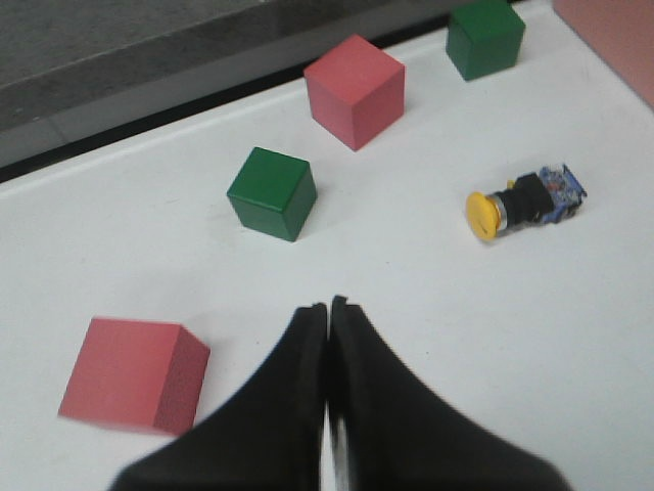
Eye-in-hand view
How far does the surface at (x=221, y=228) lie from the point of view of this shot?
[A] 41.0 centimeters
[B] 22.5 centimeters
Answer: [A]
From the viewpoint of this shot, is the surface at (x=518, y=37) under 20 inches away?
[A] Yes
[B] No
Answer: [A]
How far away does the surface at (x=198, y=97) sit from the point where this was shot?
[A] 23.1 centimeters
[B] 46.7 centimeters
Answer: [B]
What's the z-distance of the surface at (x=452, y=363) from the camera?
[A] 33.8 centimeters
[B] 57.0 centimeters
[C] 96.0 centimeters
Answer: [A]
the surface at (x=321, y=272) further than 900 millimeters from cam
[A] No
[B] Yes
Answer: [A]
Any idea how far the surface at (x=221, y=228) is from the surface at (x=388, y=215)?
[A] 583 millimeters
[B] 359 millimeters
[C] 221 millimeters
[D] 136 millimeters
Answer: [D]
